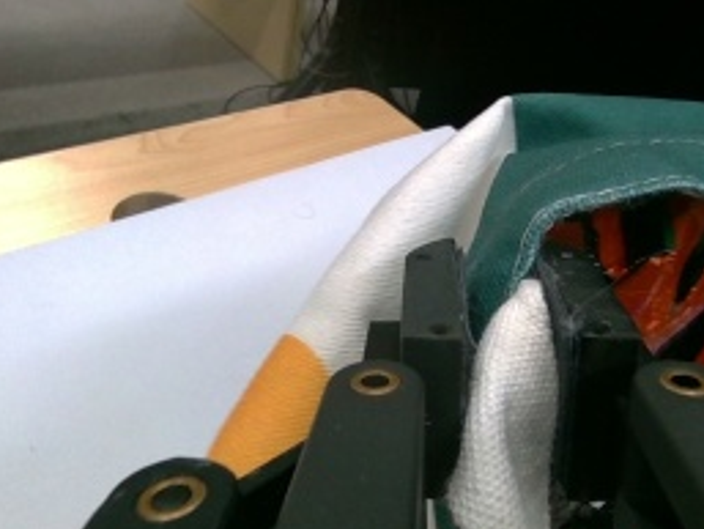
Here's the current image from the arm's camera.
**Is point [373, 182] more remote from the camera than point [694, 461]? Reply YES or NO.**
YES

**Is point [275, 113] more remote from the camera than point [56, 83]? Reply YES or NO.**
NO

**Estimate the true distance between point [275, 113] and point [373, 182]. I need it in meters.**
around 0.13 m

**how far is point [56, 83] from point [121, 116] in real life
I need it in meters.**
around 0.20 m

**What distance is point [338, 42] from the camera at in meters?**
around 1.44 m

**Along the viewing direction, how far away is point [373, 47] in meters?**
around 1.45 m

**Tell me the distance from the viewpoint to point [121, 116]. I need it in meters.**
around 1.60 m

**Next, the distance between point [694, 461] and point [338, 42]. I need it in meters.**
around 1.49 m

